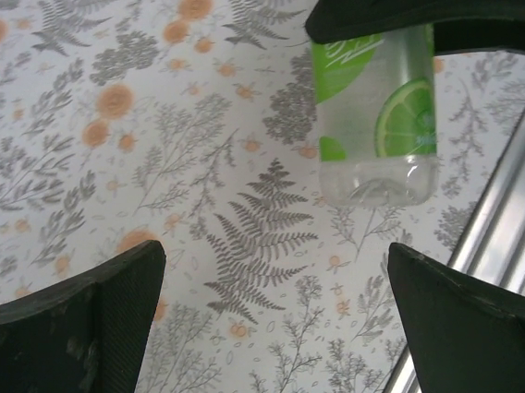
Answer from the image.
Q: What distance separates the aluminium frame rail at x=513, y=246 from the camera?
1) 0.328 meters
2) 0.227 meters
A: 1)
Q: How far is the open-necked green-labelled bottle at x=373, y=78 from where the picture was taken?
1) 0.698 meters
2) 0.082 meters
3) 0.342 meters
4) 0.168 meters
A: 4)
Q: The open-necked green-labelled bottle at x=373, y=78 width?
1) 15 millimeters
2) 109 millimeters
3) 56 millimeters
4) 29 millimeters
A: 3)
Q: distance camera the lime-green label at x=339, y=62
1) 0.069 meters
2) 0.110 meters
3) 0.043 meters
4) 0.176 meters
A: 4)
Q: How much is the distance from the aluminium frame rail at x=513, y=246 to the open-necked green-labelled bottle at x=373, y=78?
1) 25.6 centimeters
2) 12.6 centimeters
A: 1)
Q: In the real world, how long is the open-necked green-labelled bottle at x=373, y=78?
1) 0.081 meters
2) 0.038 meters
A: 1)
